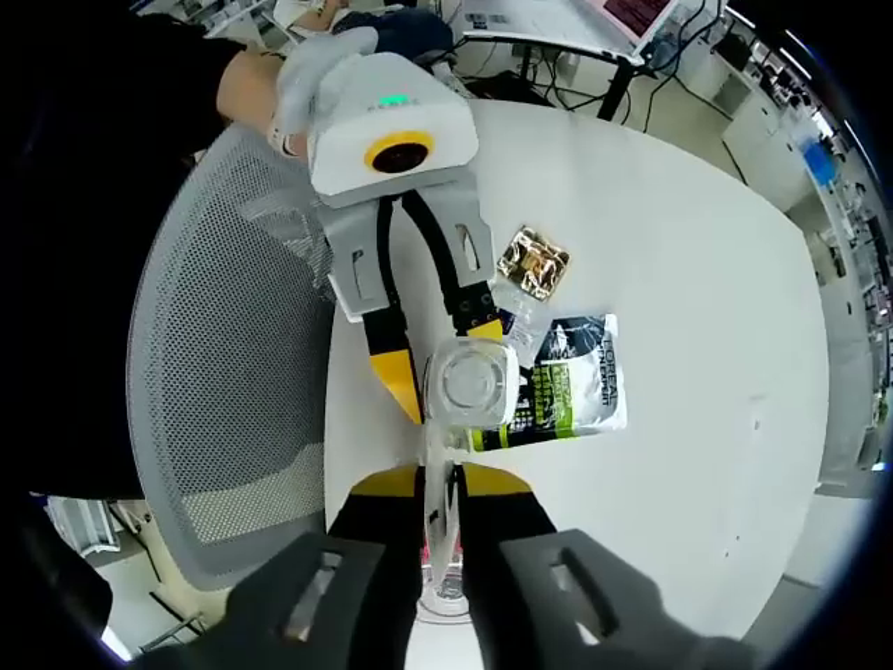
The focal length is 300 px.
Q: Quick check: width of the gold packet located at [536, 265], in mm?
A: Around 62 millimeters
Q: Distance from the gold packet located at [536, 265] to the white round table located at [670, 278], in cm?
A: Around 18.1 centimeters
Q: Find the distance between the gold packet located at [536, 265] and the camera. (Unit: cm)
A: Around 28.0 centimeters
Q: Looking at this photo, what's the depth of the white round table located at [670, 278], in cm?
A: Around 27.5 centimeters
